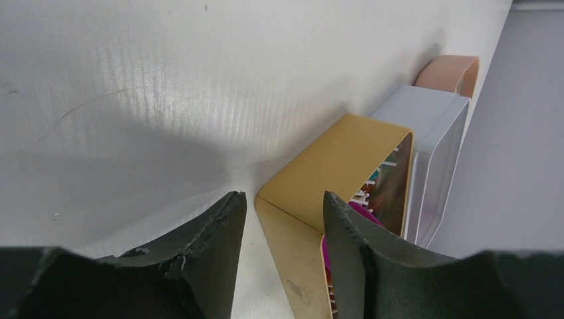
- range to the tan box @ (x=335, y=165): 18 centimetres.
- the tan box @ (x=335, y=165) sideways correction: 3 centimetres right.
